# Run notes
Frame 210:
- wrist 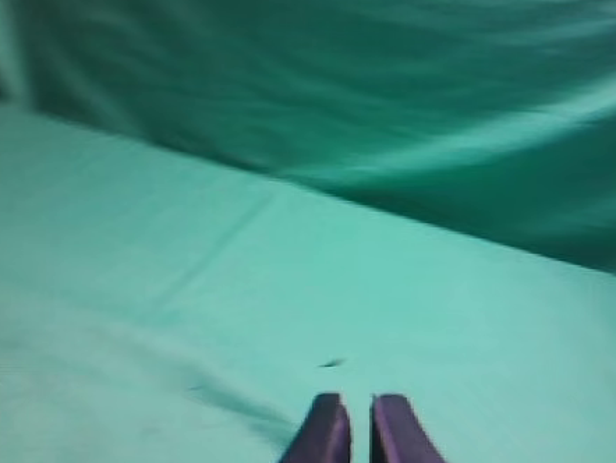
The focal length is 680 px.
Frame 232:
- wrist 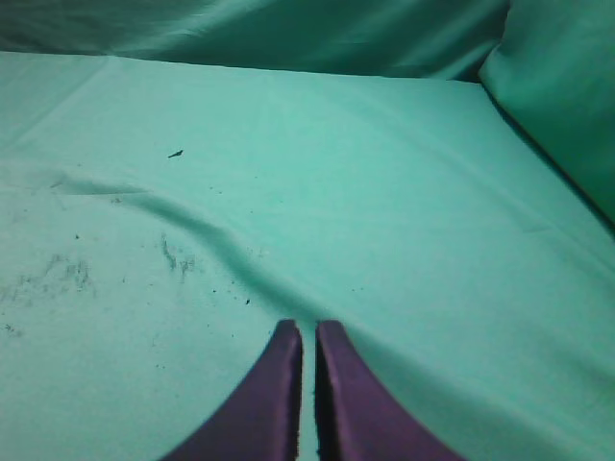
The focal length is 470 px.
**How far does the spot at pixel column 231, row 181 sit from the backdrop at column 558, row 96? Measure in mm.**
317

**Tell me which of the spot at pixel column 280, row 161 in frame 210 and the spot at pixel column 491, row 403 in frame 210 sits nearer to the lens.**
spot at pixel column 491, row 403 in frame 210

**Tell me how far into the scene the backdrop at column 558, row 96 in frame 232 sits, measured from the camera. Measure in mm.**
447

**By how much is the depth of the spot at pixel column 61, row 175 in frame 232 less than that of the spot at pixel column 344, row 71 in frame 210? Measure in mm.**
278

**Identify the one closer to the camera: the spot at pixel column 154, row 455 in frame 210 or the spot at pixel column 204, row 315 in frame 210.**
spot at pixel column 154, row 455 in frame 210

